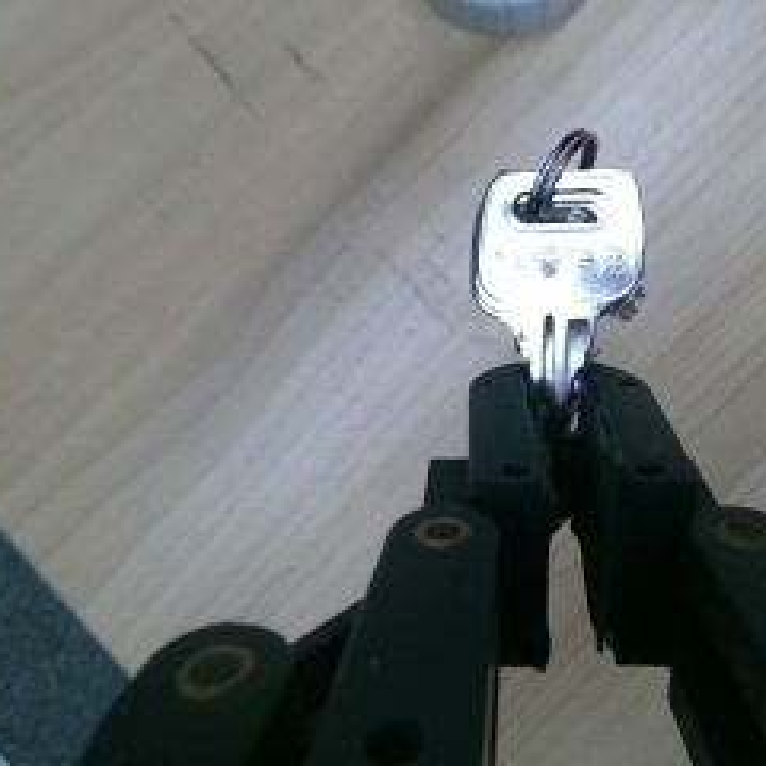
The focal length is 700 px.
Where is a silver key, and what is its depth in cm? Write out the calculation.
Position in the image: (560, 263)
Edges: (473, 287), (636, 287)
Span in pixels = 636 - 473 = 163 px
Real span ≈ 2.4 cm
Distance from the camera = focal length * real span / span in pixels = 700 * 2.4 / 163 = 10.3 cm
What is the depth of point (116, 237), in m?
0.214
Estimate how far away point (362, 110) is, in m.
0.209
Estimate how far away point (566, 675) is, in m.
0.201
